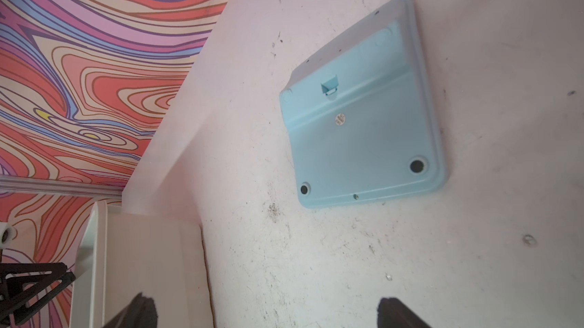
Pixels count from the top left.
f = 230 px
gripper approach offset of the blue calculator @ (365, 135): 4in.
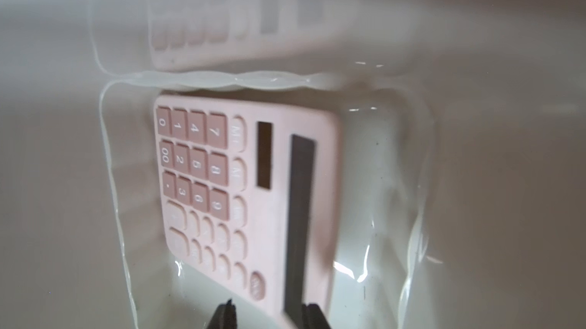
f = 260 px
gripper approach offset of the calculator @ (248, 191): 2in.
